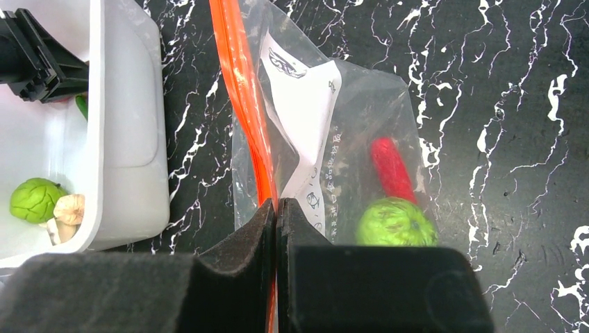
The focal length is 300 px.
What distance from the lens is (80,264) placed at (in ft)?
0.106

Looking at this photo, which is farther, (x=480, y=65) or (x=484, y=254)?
(x=480, y=65)

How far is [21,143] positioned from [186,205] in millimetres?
336

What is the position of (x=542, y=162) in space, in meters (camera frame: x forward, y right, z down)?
(0.303, 0.252, -0.007)

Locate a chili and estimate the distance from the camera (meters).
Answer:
(391, 168), 0.346 meters

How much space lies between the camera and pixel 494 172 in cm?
31.5

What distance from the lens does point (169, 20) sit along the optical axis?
0.526 m

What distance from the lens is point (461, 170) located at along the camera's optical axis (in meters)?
0.326

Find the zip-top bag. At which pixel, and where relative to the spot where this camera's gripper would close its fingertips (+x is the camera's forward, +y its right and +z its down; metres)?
(348, 125), offset (0.220, 0.074, -0.072)

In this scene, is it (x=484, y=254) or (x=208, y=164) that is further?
(x=208, y=164)

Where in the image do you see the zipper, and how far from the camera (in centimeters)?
(244,91), 12.8 centimeters

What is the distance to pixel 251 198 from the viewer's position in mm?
394

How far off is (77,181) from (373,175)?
1.596 feet

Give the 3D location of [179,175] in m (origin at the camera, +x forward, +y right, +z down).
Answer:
(0.447, -0.171, 0.008)

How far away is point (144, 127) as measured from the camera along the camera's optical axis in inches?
15.99

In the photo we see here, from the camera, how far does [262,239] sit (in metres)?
0.096

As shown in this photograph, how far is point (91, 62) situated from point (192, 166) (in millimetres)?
176

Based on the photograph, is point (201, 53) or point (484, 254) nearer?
point (484, 254)

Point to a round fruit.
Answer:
(396,223)

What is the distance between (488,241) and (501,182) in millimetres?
63

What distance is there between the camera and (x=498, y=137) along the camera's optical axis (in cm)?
32.1
